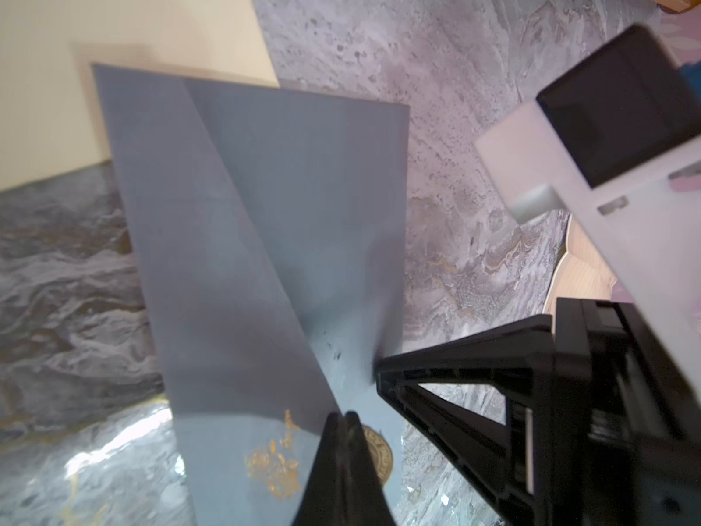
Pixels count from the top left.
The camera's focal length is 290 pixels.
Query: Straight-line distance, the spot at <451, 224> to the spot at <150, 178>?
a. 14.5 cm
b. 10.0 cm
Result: a. 14.5 cm
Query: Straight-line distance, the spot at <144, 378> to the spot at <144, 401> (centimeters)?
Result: 0.7 cm
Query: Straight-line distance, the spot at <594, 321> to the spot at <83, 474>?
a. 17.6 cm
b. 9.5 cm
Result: a. 17.6 cm
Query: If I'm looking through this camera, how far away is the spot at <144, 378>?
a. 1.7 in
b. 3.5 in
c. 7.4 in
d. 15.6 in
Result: b. 3.5 in
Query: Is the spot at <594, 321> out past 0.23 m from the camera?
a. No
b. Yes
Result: a. No
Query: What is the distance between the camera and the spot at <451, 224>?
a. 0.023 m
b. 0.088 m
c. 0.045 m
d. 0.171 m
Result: d. 0.171 m
